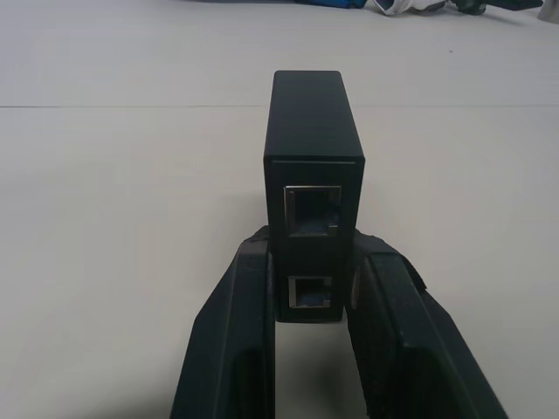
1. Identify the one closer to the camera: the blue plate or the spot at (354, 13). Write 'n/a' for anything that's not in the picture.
n/a
2. Check whether the distance from the camera to the small matte-black box is below 0.1 m. Answer yes or no. Write 'n/a' for anything that's not in the picture.
Yes.
